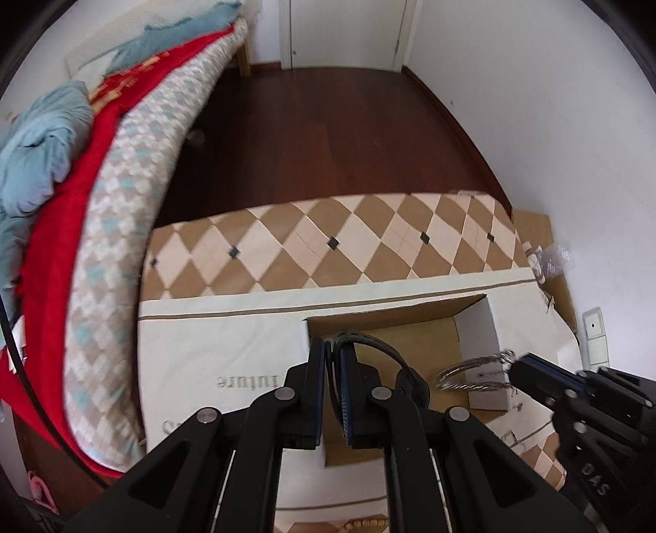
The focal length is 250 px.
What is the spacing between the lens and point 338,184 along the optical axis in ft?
3.01

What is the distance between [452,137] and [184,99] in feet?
4.25

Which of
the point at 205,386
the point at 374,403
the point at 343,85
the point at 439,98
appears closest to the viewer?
the point at 374,403

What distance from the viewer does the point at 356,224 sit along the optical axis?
1.022 ft

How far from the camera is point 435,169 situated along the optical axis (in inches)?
39.41

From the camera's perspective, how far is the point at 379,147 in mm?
1024

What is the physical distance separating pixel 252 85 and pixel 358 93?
71.1 cm

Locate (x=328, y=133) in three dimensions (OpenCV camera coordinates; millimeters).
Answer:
(-8, -682, 1045)

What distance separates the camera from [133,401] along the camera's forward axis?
26.3 cm

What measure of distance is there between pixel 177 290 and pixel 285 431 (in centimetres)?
26.7

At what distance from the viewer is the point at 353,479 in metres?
0.20

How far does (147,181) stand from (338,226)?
37.2 centimetres

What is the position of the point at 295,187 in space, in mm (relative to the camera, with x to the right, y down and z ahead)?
(-130, -342, 902)

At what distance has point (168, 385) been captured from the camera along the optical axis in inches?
8.80

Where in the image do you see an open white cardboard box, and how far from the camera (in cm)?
(478, 328), 22.5 cm

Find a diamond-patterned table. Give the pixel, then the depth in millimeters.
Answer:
[328,246], 298 millimeters

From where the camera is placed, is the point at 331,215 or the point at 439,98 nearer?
the point at 331,215

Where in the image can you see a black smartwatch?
(415, 387)

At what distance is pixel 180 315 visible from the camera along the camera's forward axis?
25.5 cm

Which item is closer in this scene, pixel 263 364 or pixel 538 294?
pixel 263 364
